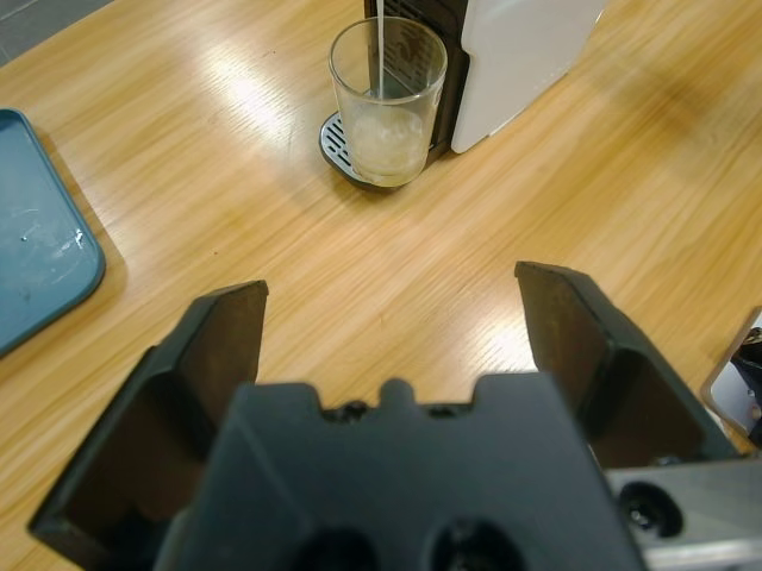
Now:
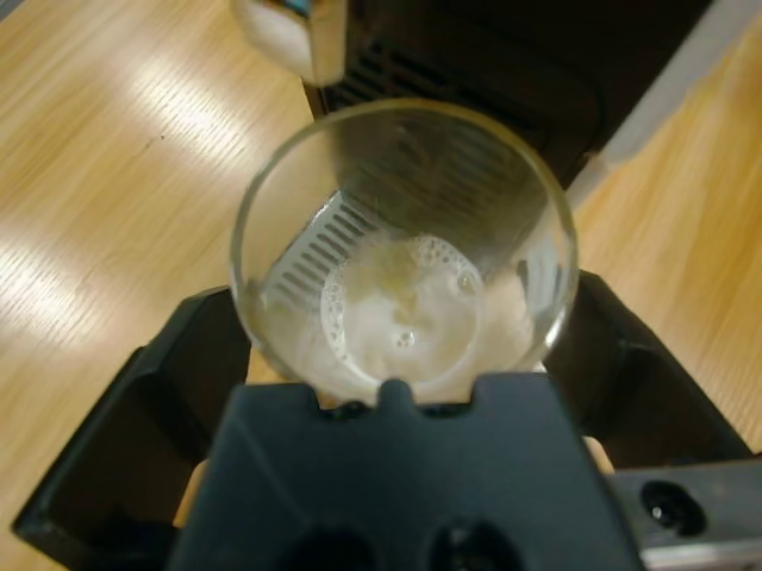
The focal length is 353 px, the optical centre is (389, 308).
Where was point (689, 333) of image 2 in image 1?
[544, 206]
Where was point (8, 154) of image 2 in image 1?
[176, 41]
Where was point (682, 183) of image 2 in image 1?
[566, 134]
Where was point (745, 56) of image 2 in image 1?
[636, 75]
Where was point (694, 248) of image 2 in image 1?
[561, 166]
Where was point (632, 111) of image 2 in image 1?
[463, 24]
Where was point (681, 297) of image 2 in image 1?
[545, 188]
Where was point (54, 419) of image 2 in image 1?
[183, 179]
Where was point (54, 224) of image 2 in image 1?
[200, 84]
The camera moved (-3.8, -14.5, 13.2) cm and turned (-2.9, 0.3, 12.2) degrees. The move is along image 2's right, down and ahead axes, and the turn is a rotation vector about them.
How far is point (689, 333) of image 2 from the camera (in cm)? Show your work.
In image 1: (544, 206)
Lens distortion: small
Corrected for the turn = (544, 206) rotated by (2.9, -0.3, -12.2) degrees = (517, 156)
Disparity in y = 156 - 333 = -177 px
Pixels from centre = 156 - 308 = -152 px
Depth = (focal length · move down - pixels from centre · move ahead) / disparity = (353 · (-14.5) - (-152) · 13.2) / (-177) = (-5118.5 - (-2006.4)) / (-177) = -3112.1 / (-177) = 17.6 cm
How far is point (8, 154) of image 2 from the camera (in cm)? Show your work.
In image 1: (176, 41)
Lens distortion: too large to triangulate
Depth ≈ 21.5 cm
